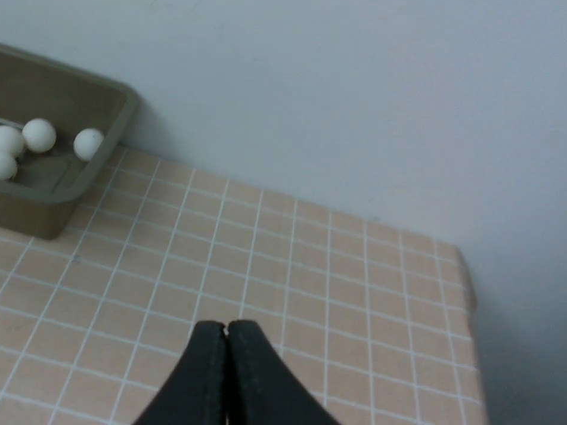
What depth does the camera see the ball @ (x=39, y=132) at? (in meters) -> ~0.656 meters
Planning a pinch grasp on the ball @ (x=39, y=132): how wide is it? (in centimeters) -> ~3.7 centimeters
